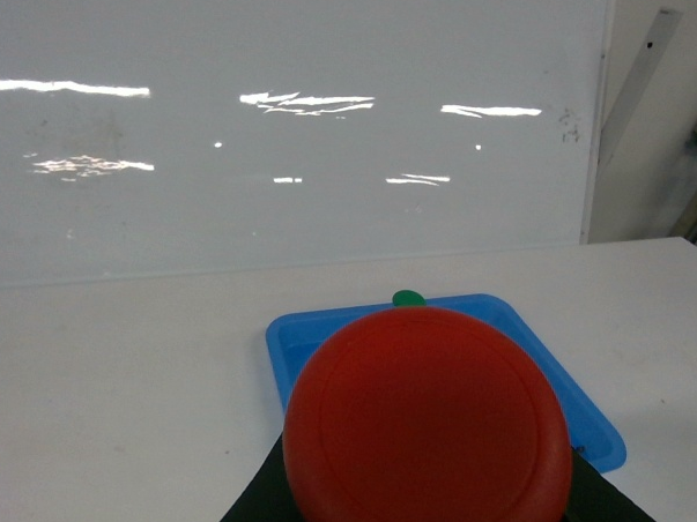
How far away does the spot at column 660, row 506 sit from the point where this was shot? ~449 mm
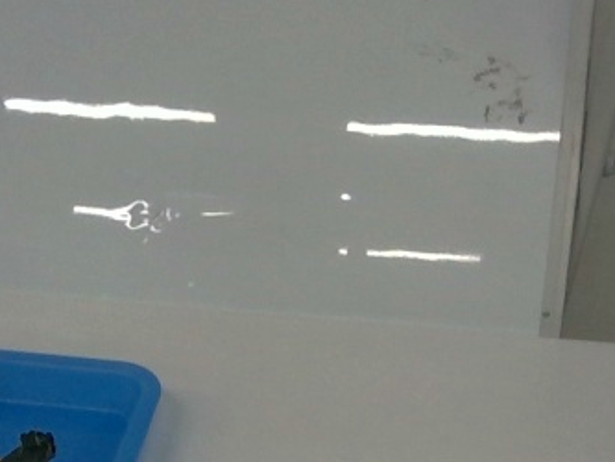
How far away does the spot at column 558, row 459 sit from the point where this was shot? ~523 mm
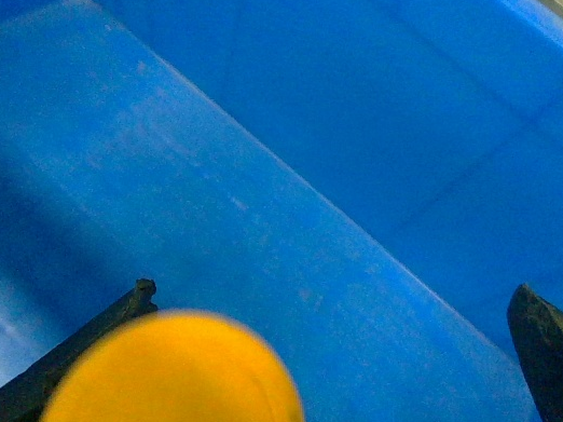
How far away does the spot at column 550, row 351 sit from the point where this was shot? ~85 mm
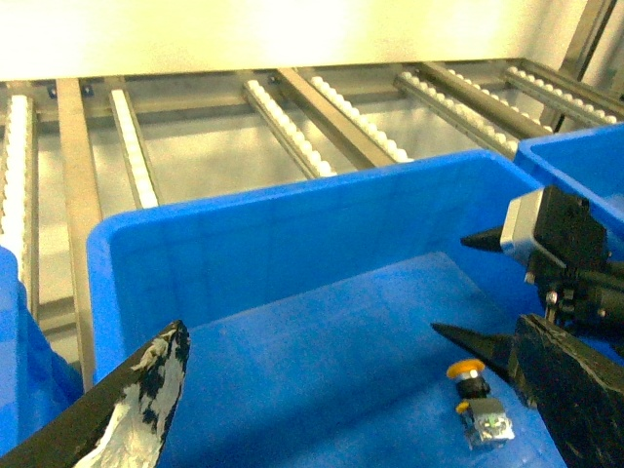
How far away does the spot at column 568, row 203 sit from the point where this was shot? ~242 mm
